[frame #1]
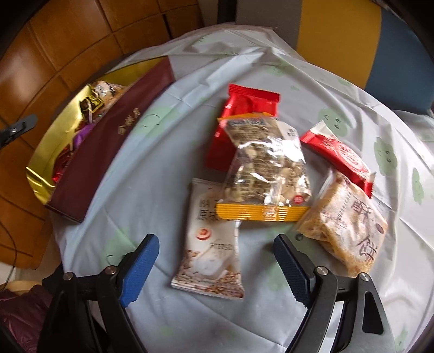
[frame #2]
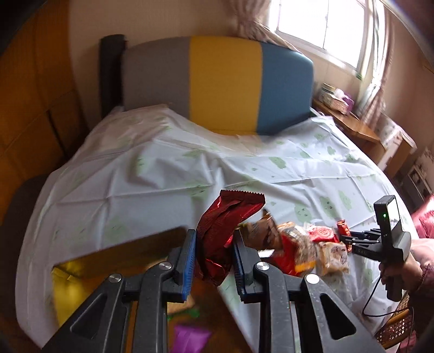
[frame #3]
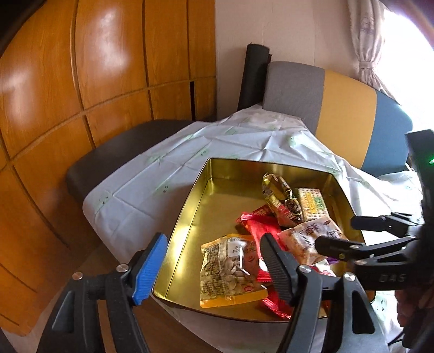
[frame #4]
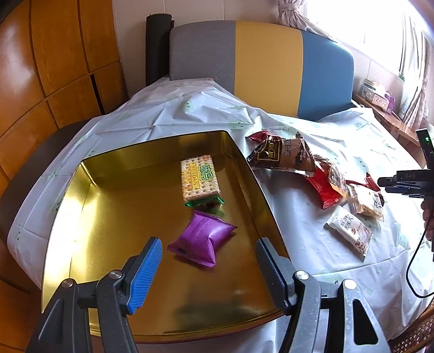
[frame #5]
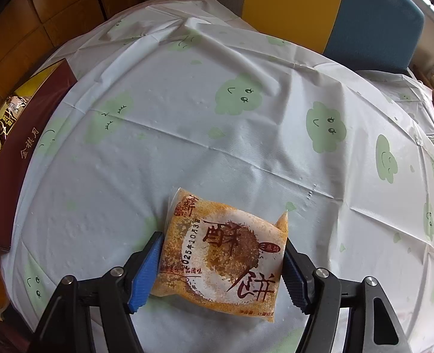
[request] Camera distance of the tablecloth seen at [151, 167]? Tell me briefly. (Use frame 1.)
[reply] The tablecloth seen at [151, 167] sits 6.2 inches from the camera.
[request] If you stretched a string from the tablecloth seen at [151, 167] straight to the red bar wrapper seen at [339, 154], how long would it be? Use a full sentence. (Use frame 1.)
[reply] The straight-line distance between the tablecloth seen at [151, 167] and the red bar wrapper seen at [339, 154] is 7.3 inches.
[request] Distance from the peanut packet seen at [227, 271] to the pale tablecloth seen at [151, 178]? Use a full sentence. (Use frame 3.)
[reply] The peanut packet seen at [227, 271] lies at a distance from the pale tablecloth seen at [151, 178] of about 11.0 inches.
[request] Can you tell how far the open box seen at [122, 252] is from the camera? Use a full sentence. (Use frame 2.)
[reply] From the lens, the open box seen at [122, 252] is about 8.9 inches away.
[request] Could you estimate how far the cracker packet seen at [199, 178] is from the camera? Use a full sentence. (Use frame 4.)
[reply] The camera's distance to the cracker packet seen at [199, 178] comes out to 9.7 inches.
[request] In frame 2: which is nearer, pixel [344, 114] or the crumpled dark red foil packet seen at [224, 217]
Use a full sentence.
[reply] For pixel [344, 114] versus the crumpled dark red foil packet seen at [224, 217], closer to the camera is the crumpled dark red foil packet seen at [224, 217].
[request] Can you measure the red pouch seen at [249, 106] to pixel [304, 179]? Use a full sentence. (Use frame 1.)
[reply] The vector from the red pouch seen at [249, 106] to pixel [304, 179] has a length of 3.8 inches.
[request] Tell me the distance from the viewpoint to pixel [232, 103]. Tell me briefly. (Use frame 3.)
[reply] The depth of pixel [232, 103] is 52.6 inches.
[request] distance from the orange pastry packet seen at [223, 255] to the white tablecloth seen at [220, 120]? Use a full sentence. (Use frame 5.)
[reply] The actual distance between the orange pastry packet seen at [223, 255] and the white tablecloth seen at [220, 120] is close to 4.4 inches.
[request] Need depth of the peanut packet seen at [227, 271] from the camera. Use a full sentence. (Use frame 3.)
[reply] Along the camera's viewing axis, the peanut packet seen at [227, 271] is 7.0 inches out.
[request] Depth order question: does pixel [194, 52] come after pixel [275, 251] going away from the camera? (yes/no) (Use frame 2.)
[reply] Yes.
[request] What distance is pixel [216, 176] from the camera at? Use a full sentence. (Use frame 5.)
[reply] Seen from the camera, pixel [216, 176] lies at a depth of 5.3 inches.
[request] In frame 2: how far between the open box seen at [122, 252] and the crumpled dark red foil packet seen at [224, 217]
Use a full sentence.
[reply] The Euclidean distance from the open box seen at [122, 252] to the crumpled dark red foil packet seen at [224, 217] measures 8.2 inches.
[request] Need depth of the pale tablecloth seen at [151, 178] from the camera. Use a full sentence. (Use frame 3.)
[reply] In camera coordinates, the pale tablecloth seen at [151, 178] has a depth of 14.7 inches.
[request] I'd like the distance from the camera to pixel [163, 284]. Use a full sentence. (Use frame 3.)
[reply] From where the picture was taken, pixel [163, 284] is about 6.7 inches away.
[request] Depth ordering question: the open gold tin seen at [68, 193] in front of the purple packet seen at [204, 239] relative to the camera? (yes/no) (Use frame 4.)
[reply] No.
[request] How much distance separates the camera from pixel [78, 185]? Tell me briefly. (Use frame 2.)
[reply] Measured from the camera, pixel [78, 185] is 13.4 inches away.
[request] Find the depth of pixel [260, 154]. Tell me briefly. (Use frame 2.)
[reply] Pixel [260, 154] lies at roughly 27.8 inches from the camera.
